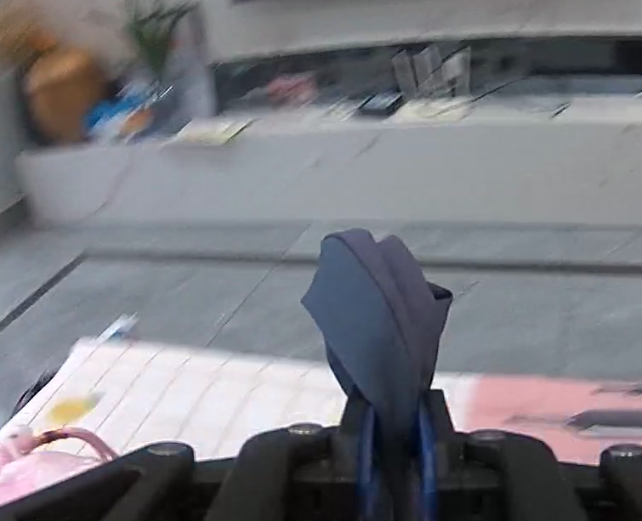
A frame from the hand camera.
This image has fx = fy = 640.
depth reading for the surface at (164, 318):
160cm
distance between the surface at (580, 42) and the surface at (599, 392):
137cm
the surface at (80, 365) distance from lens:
72cm
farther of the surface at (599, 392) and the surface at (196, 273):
the surface at (196, 273)
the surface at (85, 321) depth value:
166cm
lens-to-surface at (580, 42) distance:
158cm
